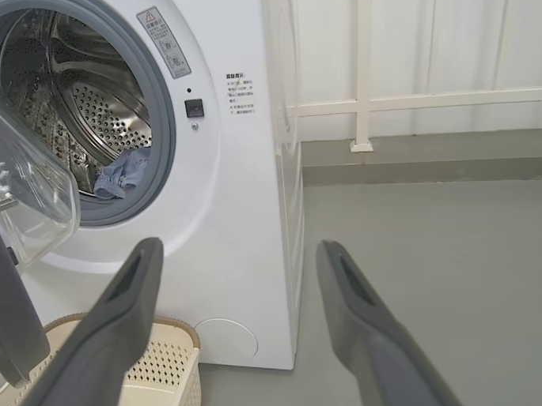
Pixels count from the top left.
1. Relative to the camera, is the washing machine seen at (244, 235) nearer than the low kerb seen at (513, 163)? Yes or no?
Yes
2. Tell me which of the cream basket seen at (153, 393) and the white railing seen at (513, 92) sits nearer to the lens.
The cream basket
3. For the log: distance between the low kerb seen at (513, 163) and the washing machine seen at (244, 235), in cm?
~97.9cm
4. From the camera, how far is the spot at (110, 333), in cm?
~6.8cm
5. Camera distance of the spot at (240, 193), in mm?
~481mm
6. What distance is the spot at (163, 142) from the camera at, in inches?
~18.6in
